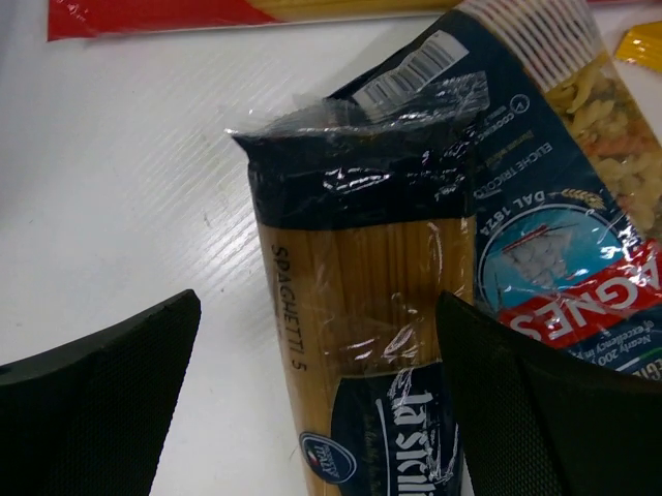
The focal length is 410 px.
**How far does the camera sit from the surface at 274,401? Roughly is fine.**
243 mm

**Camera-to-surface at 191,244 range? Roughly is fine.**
227 mm

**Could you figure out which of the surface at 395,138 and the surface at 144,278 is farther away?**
the surface at 144,278

